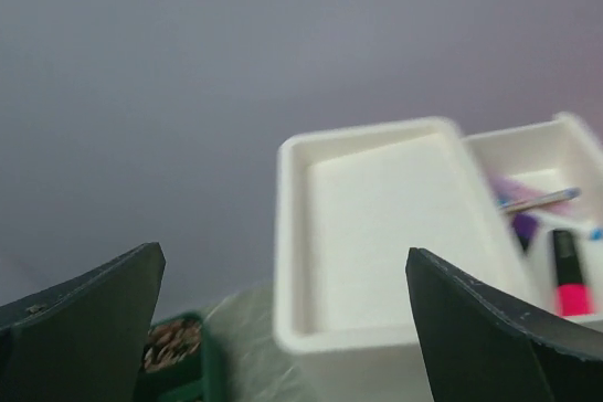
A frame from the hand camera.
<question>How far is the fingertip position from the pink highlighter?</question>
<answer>The gap between the jaw tips and the pink highlighter is about 13.8 inches.</answer>
